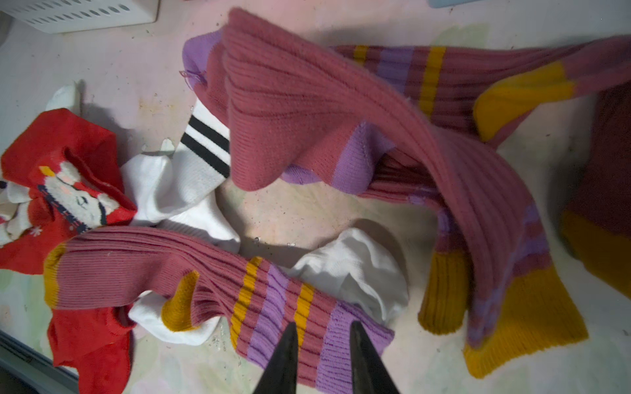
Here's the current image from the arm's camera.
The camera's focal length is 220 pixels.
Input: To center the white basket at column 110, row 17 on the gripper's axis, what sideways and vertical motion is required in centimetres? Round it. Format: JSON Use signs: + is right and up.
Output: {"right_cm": -23, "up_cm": 15}
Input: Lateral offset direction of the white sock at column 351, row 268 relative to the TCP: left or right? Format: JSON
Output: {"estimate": "right"}
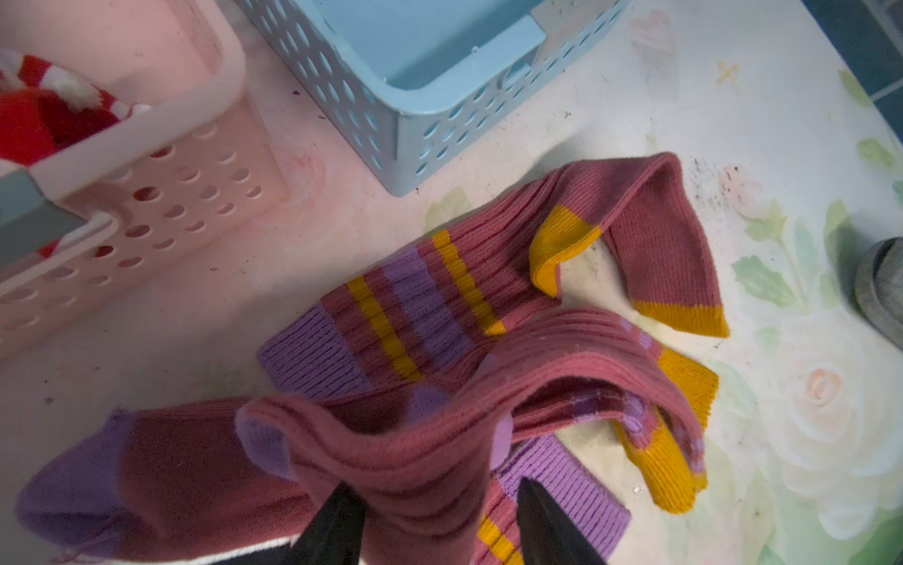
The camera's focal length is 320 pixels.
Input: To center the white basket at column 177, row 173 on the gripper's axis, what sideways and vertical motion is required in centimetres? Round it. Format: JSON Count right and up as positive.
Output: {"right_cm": -9, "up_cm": 8}
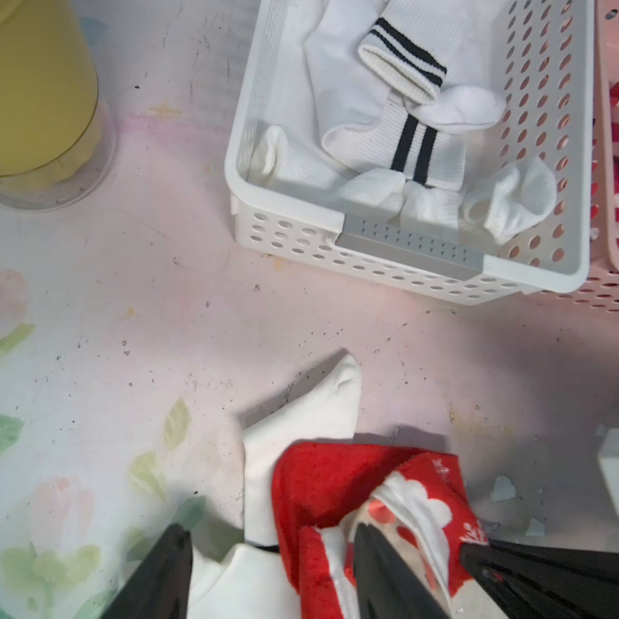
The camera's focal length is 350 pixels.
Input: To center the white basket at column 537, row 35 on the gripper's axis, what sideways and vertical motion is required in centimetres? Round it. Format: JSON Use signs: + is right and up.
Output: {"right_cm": 21, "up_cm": 16}
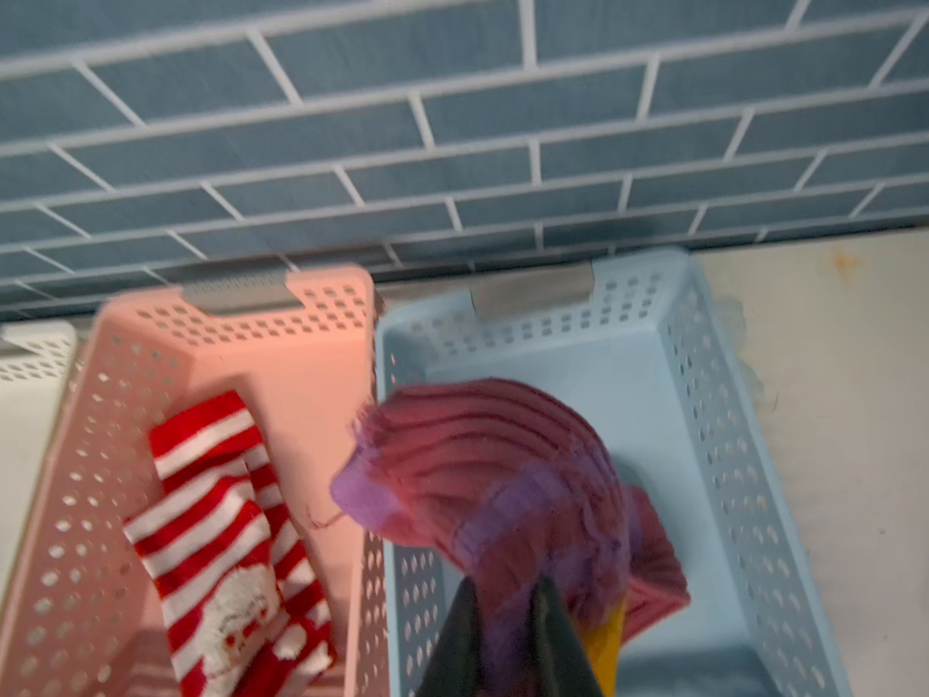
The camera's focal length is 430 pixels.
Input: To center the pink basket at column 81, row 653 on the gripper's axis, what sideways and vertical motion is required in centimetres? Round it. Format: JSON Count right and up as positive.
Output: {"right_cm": -27, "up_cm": -21}
